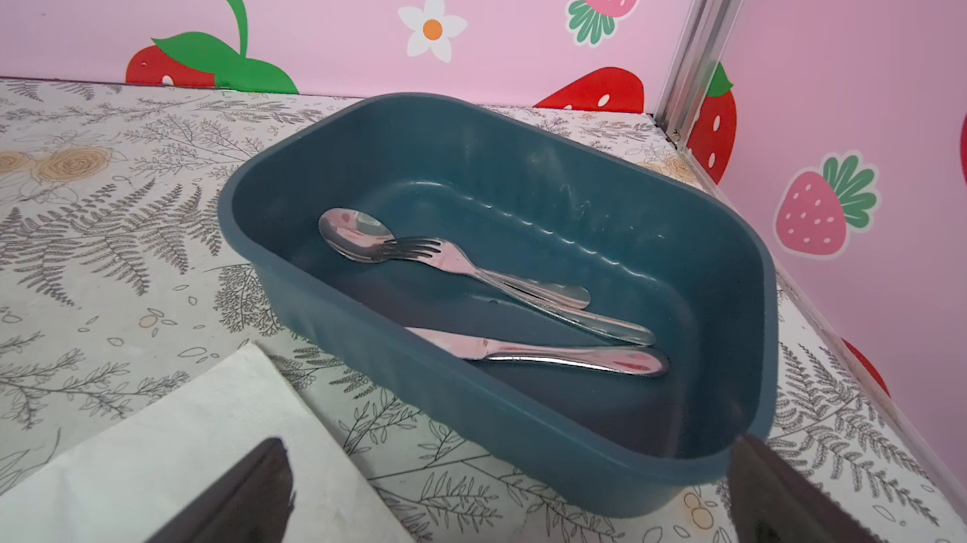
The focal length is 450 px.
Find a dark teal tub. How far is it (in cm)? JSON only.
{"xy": [361, 331], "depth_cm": 16.2}
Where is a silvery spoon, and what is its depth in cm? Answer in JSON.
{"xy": [355, 231], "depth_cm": 25.8}
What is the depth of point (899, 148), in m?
0.293
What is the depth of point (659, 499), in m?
0.152
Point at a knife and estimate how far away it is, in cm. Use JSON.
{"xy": [534, 354], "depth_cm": 22.9}
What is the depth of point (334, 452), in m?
0.184
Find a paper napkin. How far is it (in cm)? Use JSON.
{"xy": [155, 510], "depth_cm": 16.3}
